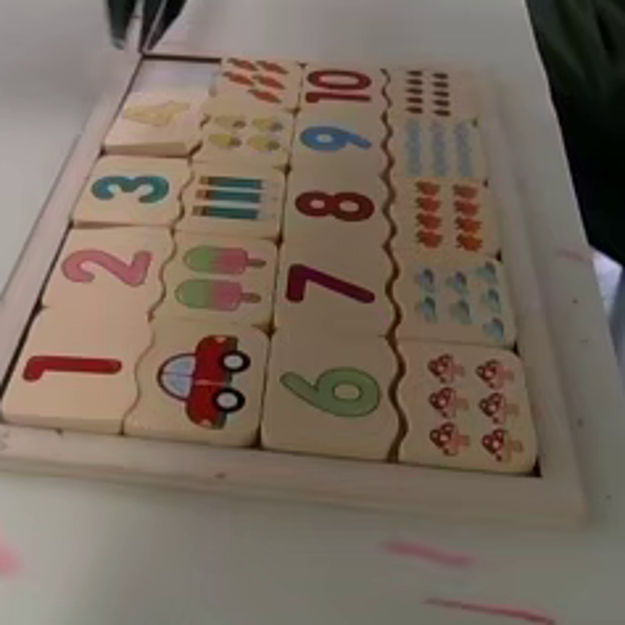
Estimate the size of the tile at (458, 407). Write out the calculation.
Real span ≈ 2.8 cm
Endpoints: (399, 407), (528, 407)
Apparent span = 528 - 399 = 129 px
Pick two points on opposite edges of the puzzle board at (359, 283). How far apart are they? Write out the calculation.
Real span ≈ 13.0 cm
Endpoints: (27, 247), (544, 303)
Apparent span = sqrt((544 - 27)^2 + (303 - 247)^2) = 520 px
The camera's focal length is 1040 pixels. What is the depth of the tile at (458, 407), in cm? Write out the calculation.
Depth = focal length * real span / apparent span = 1040 * 2.8 / 129 = 22.6 cm
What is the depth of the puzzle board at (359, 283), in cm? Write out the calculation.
Depth = focal length * real span / apparent span = 1040 * 13.0 / 520 = 26.0 cm
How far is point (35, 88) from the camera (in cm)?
34.9
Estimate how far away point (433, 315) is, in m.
0.247
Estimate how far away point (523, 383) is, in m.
0.228
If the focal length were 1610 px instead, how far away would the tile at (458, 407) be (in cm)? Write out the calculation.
Depth = focal length * real span / apparent span = 1610 * 2.8 / 129 = 34.9 cm
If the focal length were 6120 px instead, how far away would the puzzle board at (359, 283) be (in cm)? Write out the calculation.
Depth = focal length * real span / apparent span = 6120 * 13.0 / 520 = 153.0 cm
